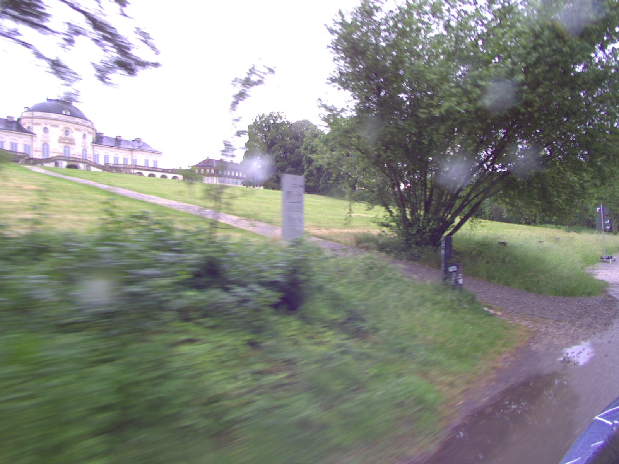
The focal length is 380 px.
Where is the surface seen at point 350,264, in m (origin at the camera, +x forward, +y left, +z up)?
(6.99, -0.74, -0.56)

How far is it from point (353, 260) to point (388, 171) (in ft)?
15.5

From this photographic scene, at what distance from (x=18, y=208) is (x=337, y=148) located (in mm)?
9457

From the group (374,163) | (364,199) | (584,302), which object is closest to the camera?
(584,302)

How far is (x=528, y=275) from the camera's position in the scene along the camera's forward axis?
35.1ft

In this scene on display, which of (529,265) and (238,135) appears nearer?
(238,135)

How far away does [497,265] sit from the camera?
10048mm

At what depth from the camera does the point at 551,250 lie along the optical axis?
13786 mm

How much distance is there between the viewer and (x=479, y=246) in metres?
12.1

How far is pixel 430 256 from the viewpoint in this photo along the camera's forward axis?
1035 cm

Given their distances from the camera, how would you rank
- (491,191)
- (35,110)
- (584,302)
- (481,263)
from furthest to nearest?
1. (491,191)
2. (481,263)
3. (584,302)
4. (35,110)

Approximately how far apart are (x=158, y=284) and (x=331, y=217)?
15022 mm

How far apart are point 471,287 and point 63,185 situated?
777 inches

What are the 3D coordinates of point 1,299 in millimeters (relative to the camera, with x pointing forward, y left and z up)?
(3499, 2856, -606)

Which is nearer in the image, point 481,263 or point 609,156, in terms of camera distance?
point 609,156

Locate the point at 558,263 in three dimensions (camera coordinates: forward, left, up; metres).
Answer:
(12.89, -8.18, -1.01)

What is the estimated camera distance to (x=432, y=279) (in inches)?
282

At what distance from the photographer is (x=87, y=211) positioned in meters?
11.8

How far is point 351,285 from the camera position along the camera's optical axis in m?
6.80

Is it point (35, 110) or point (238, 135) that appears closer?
point (35, 110)

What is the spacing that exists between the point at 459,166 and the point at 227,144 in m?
6.42

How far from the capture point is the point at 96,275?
3.40 meters

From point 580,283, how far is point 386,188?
5609 mm
